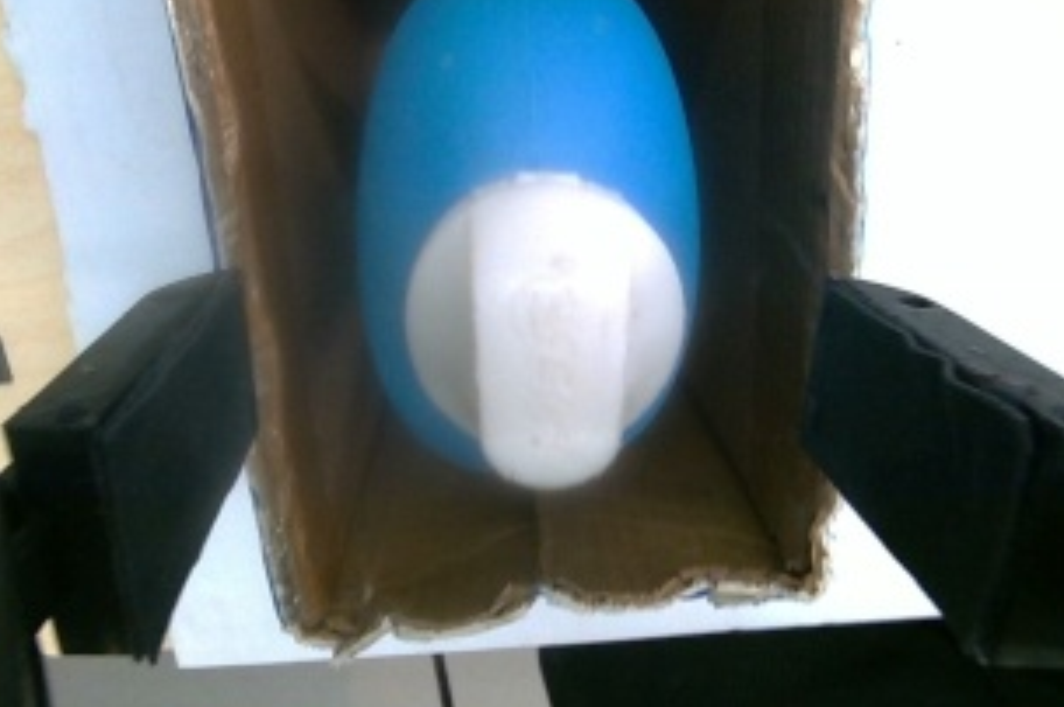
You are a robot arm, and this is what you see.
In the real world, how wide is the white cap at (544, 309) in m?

Around 0.03 meters.

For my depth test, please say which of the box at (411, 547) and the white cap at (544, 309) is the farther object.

The box.

